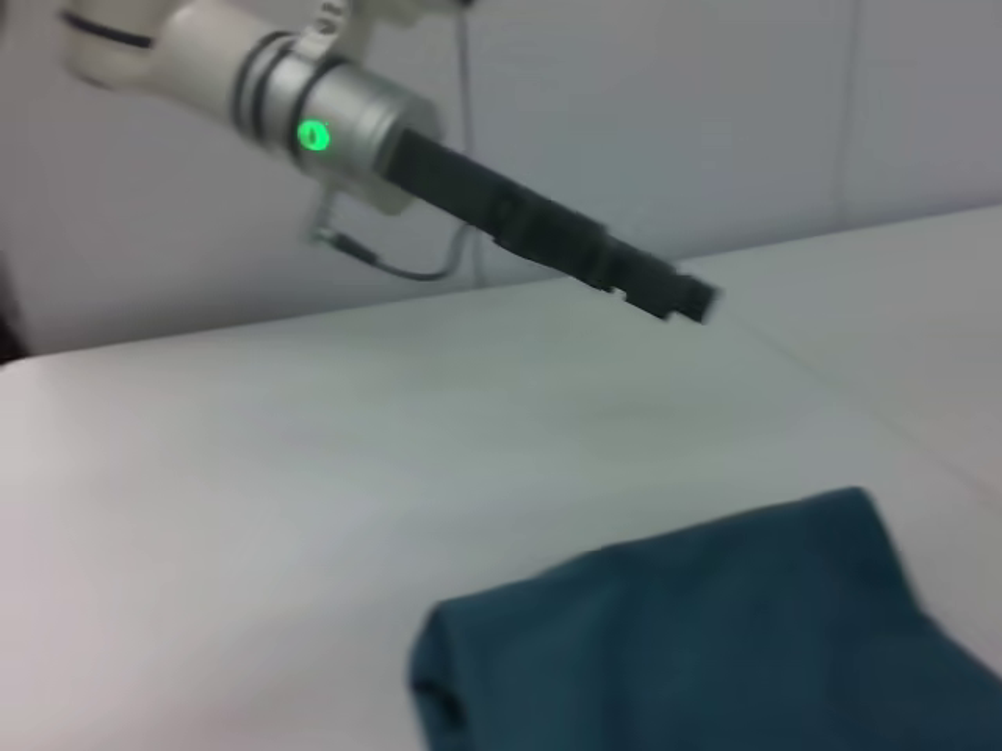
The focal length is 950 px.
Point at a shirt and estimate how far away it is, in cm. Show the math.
Pixel: (705, 642)
Opposite edges: (428, 619), (932, 619)
Span in pixels = 932 - 428 = 504 px
Actual span ≈ 25.1 cm
Depth = focal length × actual span / span in pixels = 950 × 25.1 / 504 = 47.3 cm
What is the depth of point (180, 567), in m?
0.54
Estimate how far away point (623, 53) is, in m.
0.85
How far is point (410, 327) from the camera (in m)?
0.83
